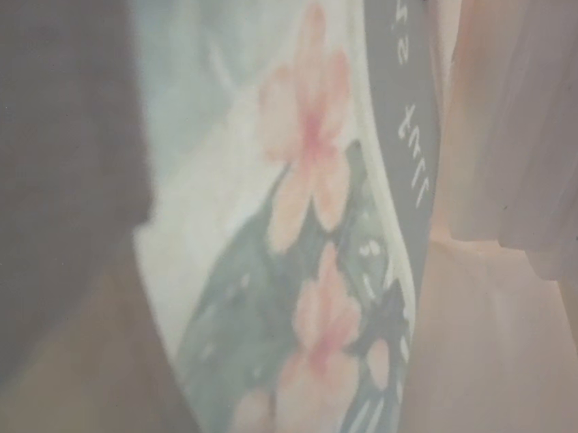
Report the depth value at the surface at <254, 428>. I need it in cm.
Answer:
9.2
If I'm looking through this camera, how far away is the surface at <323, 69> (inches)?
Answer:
3.8
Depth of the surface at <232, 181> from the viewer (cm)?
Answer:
8.3
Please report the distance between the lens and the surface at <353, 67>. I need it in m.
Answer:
0.105
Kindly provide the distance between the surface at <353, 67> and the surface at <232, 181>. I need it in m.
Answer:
0.041
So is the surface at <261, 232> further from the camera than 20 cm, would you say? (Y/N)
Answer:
N
